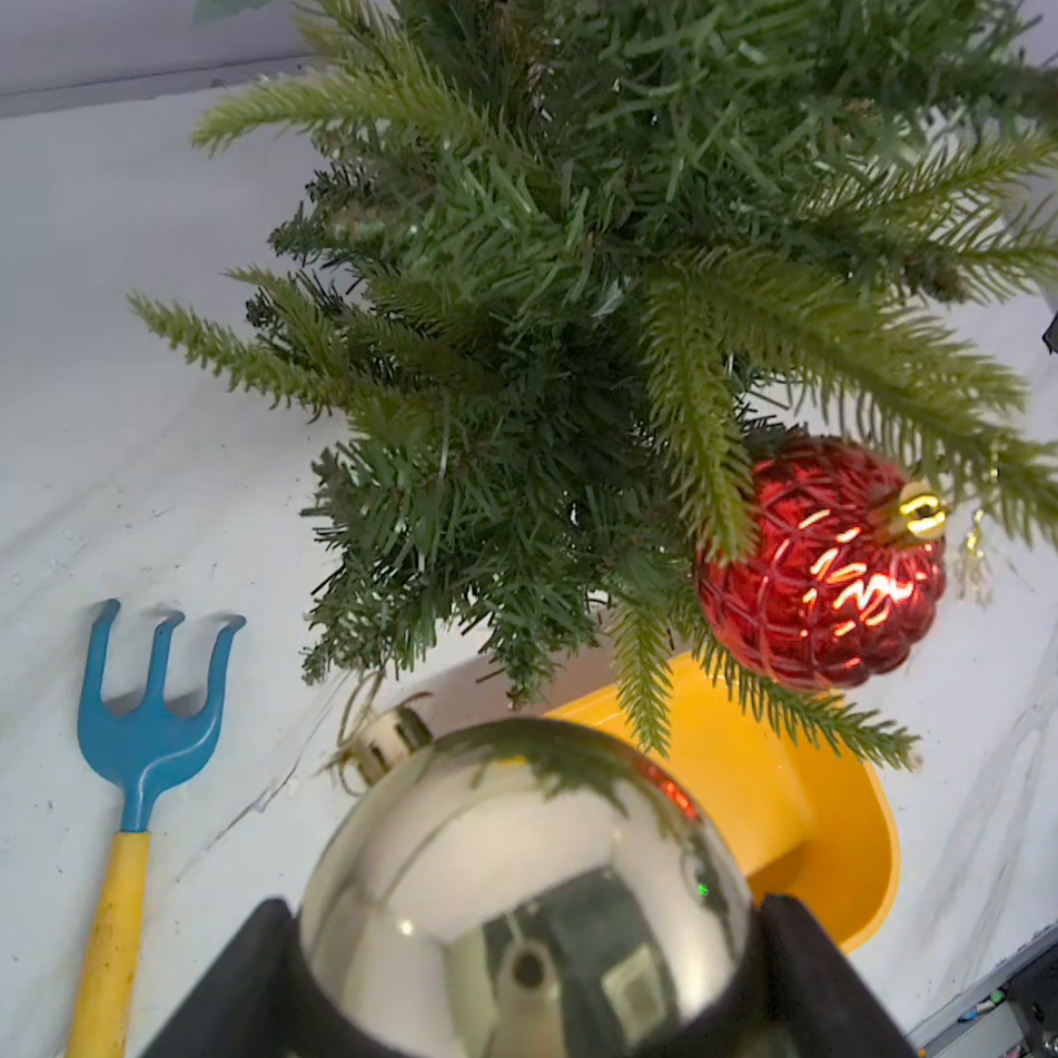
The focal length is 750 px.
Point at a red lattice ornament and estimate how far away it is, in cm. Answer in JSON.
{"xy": [823, 612], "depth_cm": 16.0}
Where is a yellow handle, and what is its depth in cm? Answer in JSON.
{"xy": [119, 922], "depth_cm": 36.1}
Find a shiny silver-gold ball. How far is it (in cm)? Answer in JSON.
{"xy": [526, 908], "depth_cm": 7.1}
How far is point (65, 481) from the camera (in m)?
0.427
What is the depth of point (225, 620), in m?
0.428
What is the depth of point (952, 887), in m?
0.491
